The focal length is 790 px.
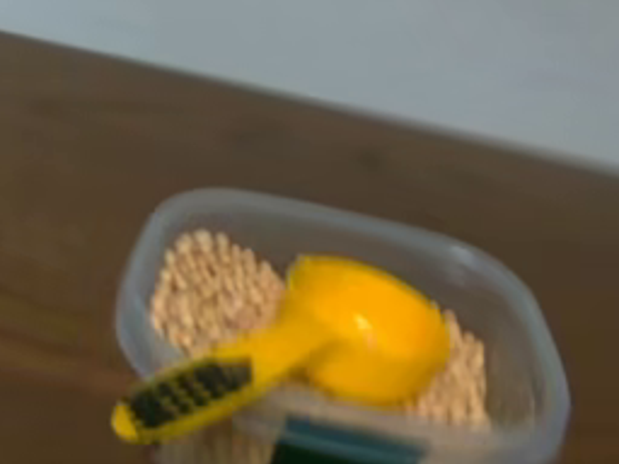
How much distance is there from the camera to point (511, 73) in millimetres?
611

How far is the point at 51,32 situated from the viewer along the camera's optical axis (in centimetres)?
58.2

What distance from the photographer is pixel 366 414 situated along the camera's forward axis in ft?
0.82

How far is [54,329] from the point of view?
1.125 feet

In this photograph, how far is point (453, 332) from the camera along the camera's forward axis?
33.9cm

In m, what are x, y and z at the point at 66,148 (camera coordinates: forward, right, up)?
(0.472, -0.151, 0.052)

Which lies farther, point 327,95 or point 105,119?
point 327,95

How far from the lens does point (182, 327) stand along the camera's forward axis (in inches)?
10.63

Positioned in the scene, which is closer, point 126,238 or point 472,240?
point 126,238

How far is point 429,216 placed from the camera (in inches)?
20.00

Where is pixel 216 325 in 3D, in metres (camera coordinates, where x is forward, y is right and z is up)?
(0.290, -0.035, -0.034)

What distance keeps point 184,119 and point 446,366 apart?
28.8 cm

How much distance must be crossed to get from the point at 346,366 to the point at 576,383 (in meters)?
0.17

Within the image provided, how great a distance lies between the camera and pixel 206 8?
0.58 m

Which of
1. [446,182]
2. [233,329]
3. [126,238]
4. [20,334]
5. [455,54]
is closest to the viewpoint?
[233,329]

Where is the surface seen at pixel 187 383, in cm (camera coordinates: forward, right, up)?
(22.4, -3.5, -4.3)

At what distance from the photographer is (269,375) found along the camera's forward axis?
242 millimetres

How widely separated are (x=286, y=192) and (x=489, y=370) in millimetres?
200

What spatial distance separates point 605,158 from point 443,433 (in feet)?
1.51

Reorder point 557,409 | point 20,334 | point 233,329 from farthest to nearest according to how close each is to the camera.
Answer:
point 20,334 > point 233,329 > point 557,409

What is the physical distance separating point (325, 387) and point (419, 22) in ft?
1.24

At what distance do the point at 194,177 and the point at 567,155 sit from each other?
1.050ft

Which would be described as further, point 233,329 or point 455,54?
point 455,54
